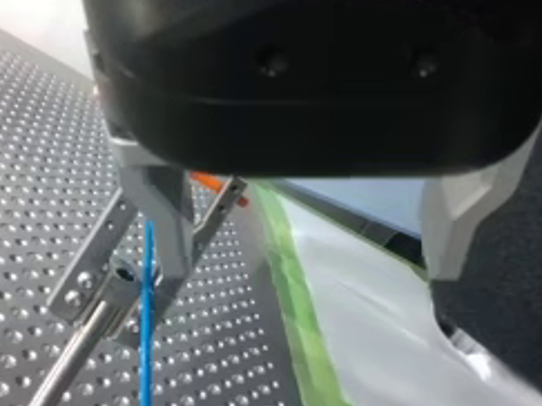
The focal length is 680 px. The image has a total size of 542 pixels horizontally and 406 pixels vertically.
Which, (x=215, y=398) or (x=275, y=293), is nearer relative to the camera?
(x=215, y=398)

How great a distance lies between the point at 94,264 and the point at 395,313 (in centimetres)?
60.0

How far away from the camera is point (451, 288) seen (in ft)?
2.88

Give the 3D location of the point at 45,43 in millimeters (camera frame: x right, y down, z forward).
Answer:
(-391, -277, 1184)

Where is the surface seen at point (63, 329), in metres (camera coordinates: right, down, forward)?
(-0.113, 0.069, 0.366)

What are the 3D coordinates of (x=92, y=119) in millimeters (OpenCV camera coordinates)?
(-181, -85, 687)

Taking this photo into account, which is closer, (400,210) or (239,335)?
(239,335)

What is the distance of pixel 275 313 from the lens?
0.54 m

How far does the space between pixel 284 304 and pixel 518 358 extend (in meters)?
0.40

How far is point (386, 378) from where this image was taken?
1.886 feet

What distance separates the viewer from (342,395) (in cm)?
49.0

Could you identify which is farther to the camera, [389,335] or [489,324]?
[489,324]

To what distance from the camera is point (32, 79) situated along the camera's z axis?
0.68 meters

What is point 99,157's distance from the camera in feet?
1.99

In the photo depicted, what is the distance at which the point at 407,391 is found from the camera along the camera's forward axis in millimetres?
582

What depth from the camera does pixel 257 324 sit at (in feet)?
1.67

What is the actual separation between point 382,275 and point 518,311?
0.17 m

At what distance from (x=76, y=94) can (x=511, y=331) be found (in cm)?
57.8

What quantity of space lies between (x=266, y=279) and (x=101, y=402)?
0.27 metres

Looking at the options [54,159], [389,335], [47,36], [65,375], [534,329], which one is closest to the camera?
[65,375]

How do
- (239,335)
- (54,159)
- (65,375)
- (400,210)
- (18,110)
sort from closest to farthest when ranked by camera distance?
(65,375) → (239,335) → (54,159) → (18,110) → (400,210)

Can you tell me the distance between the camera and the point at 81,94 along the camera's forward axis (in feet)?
2.40

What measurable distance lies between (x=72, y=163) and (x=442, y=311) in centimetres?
53.6
